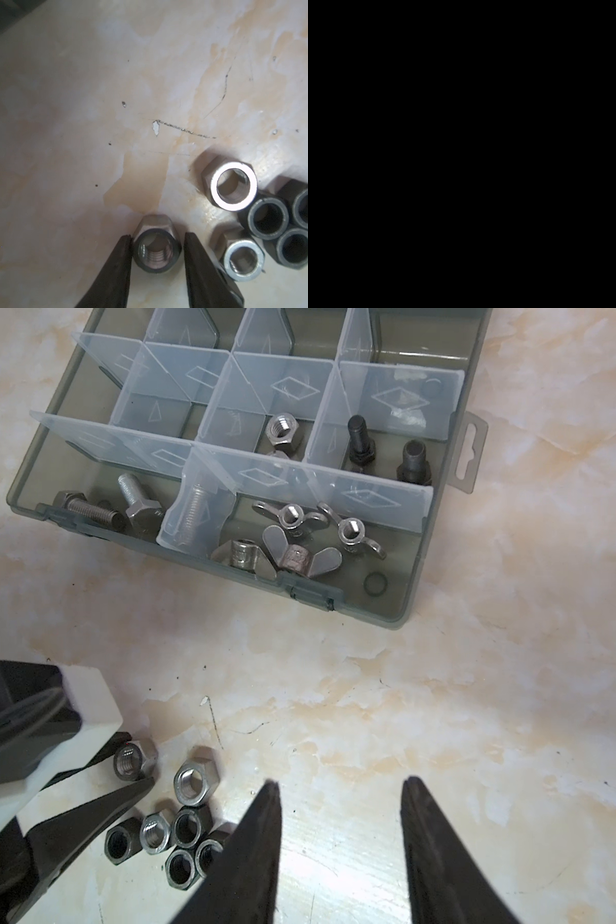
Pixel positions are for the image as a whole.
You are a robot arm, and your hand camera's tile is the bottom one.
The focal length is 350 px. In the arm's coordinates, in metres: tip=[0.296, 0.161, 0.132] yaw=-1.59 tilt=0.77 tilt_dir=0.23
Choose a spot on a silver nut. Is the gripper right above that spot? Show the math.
Silver nut: at (282, 430)
Spot straight below the gripper: (383, 747)
Error right in the picture ≈ -0.068 m
Error up in the picture ≈ 0.211 m
Picture right, in the arm's axes = (cos(yaw), sin(yaw)) = (cos(-1.59), sin(-1.59)) = (-0.019, -1.000)
Picture up, in the arm's axes = (-sin(yaw), cos(yaw)) = (1.000, -0.019)
Move = error right · picture right + error up · picture up = -0.068 · (-0.019, -1.000) + 0.211 · (1.000, -0.019) = (0.212, 0.064) m
New position = tip + move = (0.296, 0.161) + (0.212, 0.064) = (0.508, 0.225) m
Length of the move = √(0.212² + 0.064²) = 0.221 m
Lined up (within 0.02 m)? 0.221 ≥ 0.02, so no
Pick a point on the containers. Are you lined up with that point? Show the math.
Containers: at (235, 399)
Spot straight below the gripper: (383, 747)
Error right in the picture ≈ -0.087 m
Error up in the picture ≈ 0.208 m
Picture right, in the arm's axes = (cos(yaw), sin(yaw)) = (cos(-1.59), sin(-1.59)) = (-0.019, -1.000)
Picture up, in the arm's axes = (-sin(yaw), cos(yaw)) = (1.000, -0.019)
Move = error right · picture right + error up · picture up = -0.087 · (-0.019, -1.000) + 0.208 · (1.000, -0.019) = (0.210, 0.083) m
New position = tip + move = (0.296, 0.161) + (0.210, 0.083) = (0.506, 0.244) m
Length of the move = √(0.210² + 0.083²) = 0.226 m
Lined up (within 0.02 m)? 0.226 ≥ 0.02, so no
